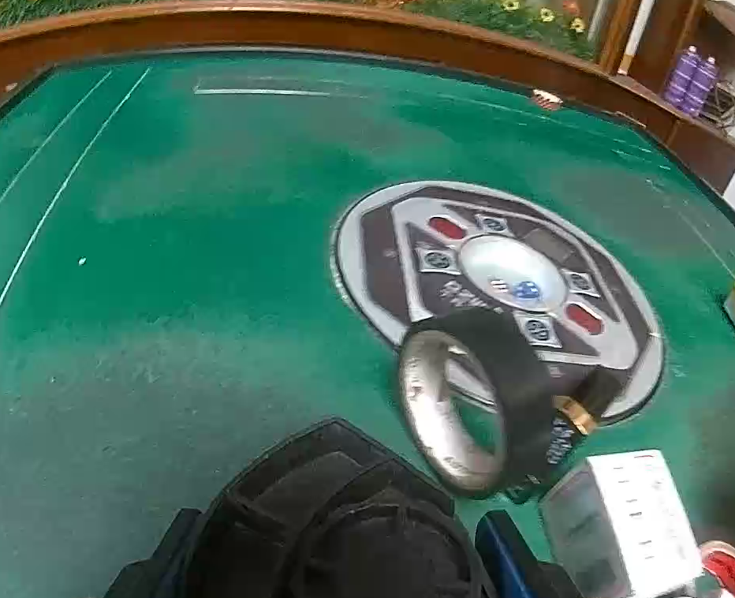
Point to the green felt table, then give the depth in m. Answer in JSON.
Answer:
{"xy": [113, 342], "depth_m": 0.174}

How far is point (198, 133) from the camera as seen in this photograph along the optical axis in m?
0.325

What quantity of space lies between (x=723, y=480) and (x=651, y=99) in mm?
1409

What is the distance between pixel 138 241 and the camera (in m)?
0.224

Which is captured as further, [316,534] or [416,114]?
[416,114]

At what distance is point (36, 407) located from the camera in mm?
145

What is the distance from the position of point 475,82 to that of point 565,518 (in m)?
0.551

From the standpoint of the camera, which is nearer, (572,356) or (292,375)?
(292,375)

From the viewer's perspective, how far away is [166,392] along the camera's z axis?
0.162m

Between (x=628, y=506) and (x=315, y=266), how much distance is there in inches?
6.59

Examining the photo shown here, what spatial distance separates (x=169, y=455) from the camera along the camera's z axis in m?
0.144

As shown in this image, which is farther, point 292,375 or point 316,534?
point 292,375

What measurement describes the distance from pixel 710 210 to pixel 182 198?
55.1 cm

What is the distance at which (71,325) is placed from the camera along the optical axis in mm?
177

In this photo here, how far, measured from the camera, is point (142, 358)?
171mm

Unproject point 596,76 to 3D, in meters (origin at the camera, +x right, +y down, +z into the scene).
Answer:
(0.672, -0.684, 1.225)

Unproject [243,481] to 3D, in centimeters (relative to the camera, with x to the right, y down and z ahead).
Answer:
(-2.8, 4.0, 10.1)

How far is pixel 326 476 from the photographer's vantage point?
10.5 centimetres
